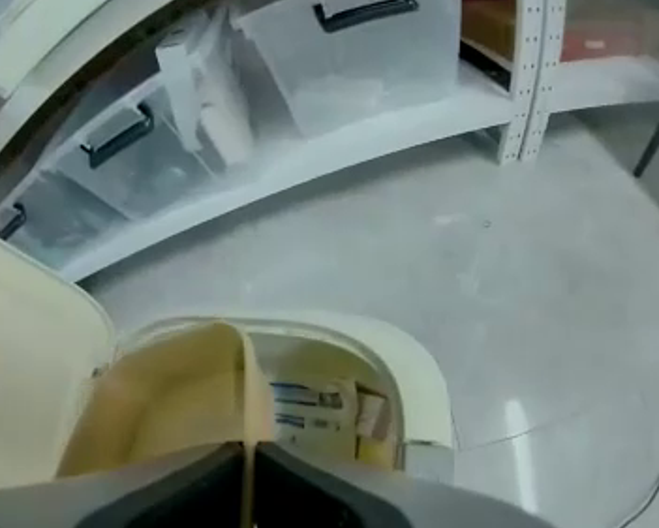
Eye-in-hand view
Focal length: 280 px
1. Who is nearer to the camera, point column 308, row 399 or point column 457, row 235?
point column 308, row 399
2. Compare the depth of point column 327, row 265 and point column 175, row 156; which is closer to the camera?
point column 175, row 156
3. At what distance from the camera does point column 92, row 153 appear? I need it in cm.
40.2
4. Depth of point column 402, row 280 from the viewer? I need it in cm.
63.2
